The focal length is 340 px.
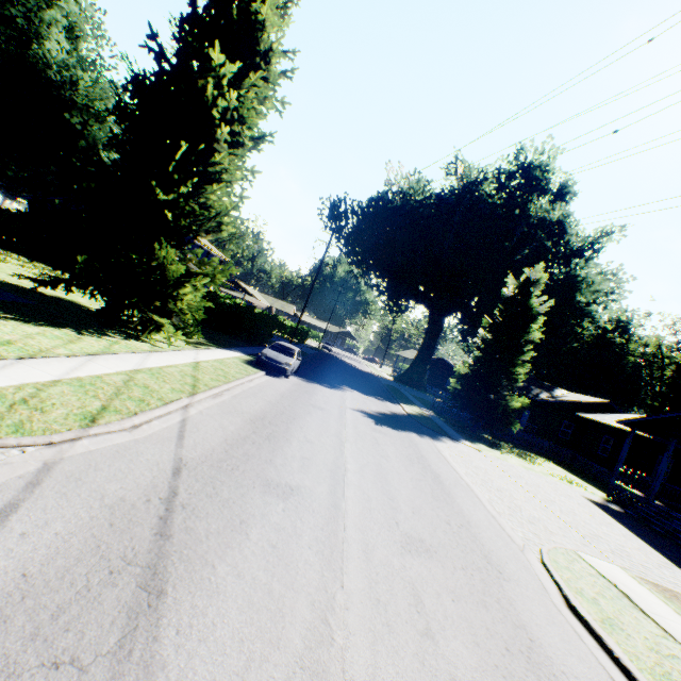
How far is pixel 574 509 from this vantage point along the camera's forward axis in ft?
45.8

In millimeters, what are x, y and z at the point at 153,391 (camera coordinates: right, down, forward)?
(-4717, 1277, 8602)

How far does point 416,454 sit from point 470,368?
1706cm

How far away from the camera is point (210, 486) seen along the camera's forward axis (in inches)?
219

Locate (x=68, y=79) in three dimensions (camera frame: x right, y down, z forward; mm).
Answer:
(-17378, -16698, 21766)

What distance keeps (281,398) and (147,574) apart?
392 inches

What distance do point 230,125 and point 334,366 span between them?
2649 centimetres

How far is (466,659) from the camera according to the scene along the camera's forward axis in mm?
4070

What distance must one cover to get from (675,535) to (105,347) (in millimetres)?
25757

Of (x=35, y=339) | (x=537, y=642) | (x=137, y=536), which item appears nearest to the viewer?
(x=137, y=536)

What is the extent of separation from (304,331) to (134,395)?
50953 millimetres

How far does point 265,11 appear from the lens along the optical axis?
13.9m

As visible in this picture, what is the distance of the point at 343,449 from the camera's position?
10.1m

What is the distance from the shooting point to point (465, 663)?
157 inches

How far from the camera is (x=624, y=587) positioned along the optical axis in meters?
7.70

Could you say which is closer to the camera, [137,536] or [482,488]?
[137,536]

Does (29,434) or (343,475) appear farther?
(343,475)

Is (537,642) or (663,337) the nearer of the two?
(537,642)

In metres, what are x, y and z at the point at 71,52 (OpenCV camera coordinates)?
(-20.26, -21.70, 25.67)

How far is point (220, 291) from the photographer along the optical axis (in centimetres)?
6544

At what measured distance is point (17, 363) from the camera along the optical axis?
7.17m

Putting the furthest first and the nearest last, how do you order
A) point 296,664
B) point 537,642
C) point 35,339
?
point 35,339 → point 537,642 → point 296,664

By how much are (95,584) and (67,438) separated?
2.90 m
